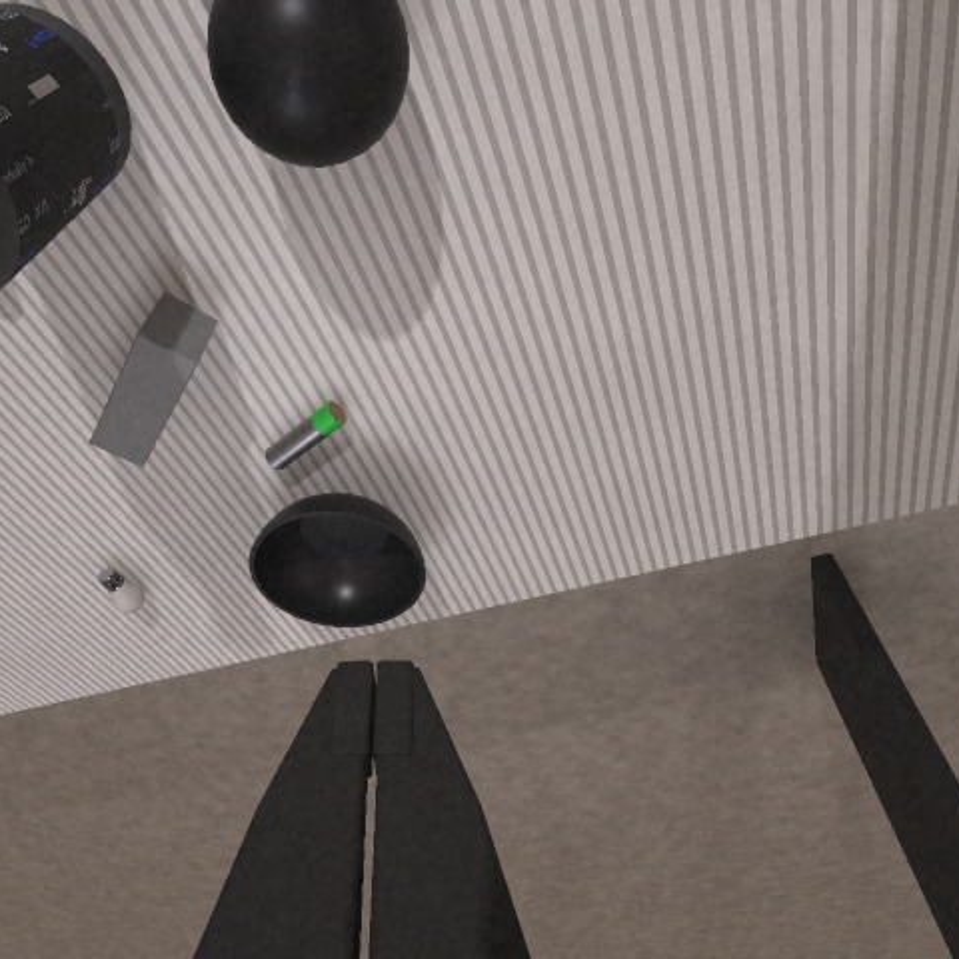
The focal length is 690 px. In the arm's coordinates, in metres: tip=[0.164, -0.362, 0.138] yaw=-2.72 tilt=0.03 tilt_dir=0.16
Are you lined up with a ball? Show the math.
Ball: at (310, 74)
Spot straight below the gripper: (414, 216)
Offset right in the image ≈ -0.027 m
Offset up in the image ≈ 0.068 m
Image right, in the arm's axes = (cos(yaw), sin(yaw)) = (cos(-2.72), sin(-2.72)) = (-0.912, -0.409)
Image up, in the arm's axes = (-sin(yaw), cos(yaw)) = (0.409, -0.912)
Move = offset right × image right + offset up × image up = -0.027 × (-0.912, -0.409) + 0.068 × (0.409, -0.912) = (0.052, -0.051) m
Target = tip + move = (0.164, -0.362) + (0.052, -0.051) = (0.216, -0.413) m
Length of the move = √(0.052² + (-0.051)²) = 0.073 m
Lined up (within 0.02 m)? 0.073 ≥ 0.02, so no
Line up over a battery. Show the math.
Battery: at (306, 436)
Spot straight below the gripper: (414, 216)
Offset right in the image ≈ -0.059 m
Offset up in the image ≈ -0.110 m
Image right, in the arm's axes = (cos(yaw), sin(yaw)) = (cos(-2.72), sin(-2.72)) = (-0.912, -0.409)
Image up, in the arm's axes = (-sin(yaw), cos(yaw)) = (0.409, -0.912)
Move = offset right × image right + offset up × image up = -0.059 × (-0.912, -0.409) + (-0.110) × (0.409, -0.912) = (0.009, 0.124) m
Target = tip + move = (0.164, -0.362) + (0.009, 0.124) = (0.173, -0.238) m
Length of the move = √(0.009² + 0.124²) = 0.124 m
Lined up to begin with (within 0.02 m)? 0.124 ≥ 0.02, so no
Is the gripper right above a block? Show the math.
Block: at (152, 378)
Spot straight below the gripper: (414, 216)
Offset right in the image ≈ -0.119 m
Offset up in the image ≈ -0.057 m
Image right, in the arm's axes = (cos(yaw), sin(yaw)) = (cos(-2.72), sin(-2.72)) = (-0.912, -0.409)
Image up, in the arm's axes = (-sin(yaw), cos(yaw)) = (0.409, -0.912)
Move = offset right × image right + offset up × image up = -0.119 × (-0.912, -0.409) + (-0.057) × (0.409, -0.912) = (0.085, 0.101) m
Target = tip + move = (0.164, -0.362) + (0.085, 0.101) = (0.249, -0.261) m
Length of the move = √(0.085² + 0.101²) = 0.132 m
Lined up (within 0.02 m)? 0.132 ≥ 0.02, so no
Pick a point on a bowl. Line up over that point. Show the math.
Bowl: at (338, 562)
Spot straight below the gripper: (414, 216)
Offset right in the image ≈ -0.053 m
Offset up in the image ≈ -0.219 m
Image right, in the arm's axes = (cos(yaw), sin(yaw)) = (cos(-2.72), sin(-2.72)) = (-0.912, -0.409)
Image up, in the arm's axes = (-sin(yaw), cos(yaw)) = (0.409, -0.912)
Move = offset right × image right + offset up × image up = -0.053 × (-0.912, -0.409) + (-0.219) × (0.409, -0.912) = (-0.041, 0.221) m
Target = tip + move = (0.164, -0.362) + (-0.041, 0.221) = (0.123, -0.141) m
Length of the move = √((-0.041)² + 0.221²) = 0.225 m
Lined up to begin with (within 0.02 m)? 0.225 ≥ 0.02, so no
